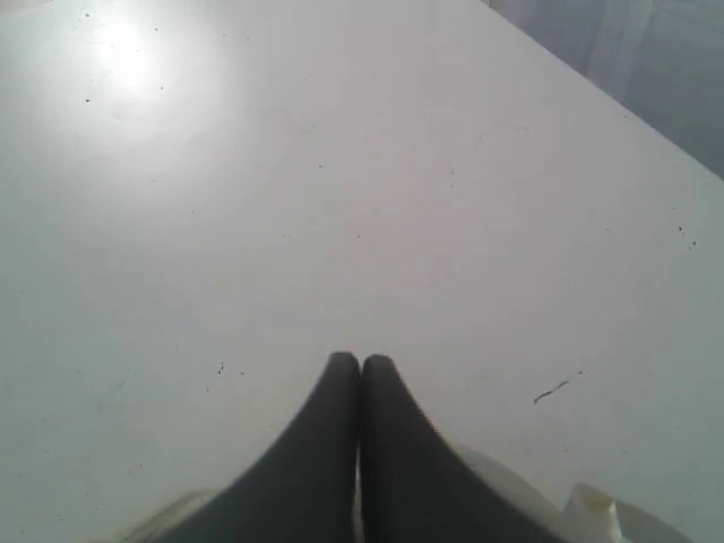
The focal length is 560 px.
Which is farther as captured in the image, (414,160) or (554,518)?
(414,160)

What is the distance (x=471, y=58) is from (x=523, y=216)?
0.227m

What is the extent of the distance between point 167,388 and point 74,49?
464 mm

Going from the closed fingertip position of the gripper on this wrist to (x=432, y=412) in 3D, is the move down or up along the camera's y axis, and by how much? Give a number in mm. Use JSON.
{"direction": "down", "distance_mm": 73}

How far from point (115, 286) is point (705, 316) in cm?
43.2

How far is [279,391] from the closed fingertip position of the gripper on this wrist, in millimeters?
264

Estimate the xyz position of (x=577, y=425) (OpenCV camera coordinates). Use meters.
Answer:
(0.135, 0.110, 0.349)

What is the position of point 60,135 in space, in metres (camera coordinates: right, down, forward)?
(-0.293, -0.110, 0.550)

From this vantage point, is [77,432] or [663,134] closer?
[77,432]

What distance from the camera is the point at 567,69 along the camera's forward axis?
1.897 ft

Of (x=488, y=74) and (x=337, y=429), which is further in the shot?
(x=488, y=74)

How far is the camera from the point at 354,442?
0.089m

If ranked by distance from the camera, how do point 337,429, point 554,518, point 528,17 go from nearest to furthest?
point 337,429 < point 554,518 < point 528,17

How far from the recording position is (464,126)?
530 mm

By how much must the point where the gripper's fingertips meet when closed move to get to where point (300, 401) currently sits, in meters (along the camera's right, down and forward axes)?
(-0.039, 0.068, 0.246)

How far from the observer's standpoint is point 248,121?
550mm

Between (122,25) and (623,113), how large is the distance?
56.8 cm

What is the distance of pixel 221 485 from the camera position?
1.103 ft

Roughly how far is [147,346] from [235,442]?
0.331ft

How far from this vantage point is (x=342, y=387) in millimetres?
99

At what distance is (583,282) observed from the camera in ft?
1.365

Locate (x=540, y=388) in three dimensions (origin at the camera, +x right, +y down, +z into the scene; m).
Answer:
(0.117, 0.092, 0.365)

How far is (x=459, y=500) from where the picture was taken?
0.068 m

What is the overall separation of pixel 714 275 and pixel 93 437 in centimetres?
44.6

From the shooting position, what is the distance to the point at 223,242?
1.491 feet

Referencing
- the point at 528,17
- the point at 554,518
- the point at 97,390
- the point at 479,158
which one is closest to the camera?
the point at 554,518

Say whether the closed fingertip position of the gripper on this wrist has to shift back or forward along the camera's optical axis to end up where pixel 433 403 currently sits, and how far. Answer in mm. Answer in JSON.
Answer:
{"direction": "forward", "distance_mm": 241}
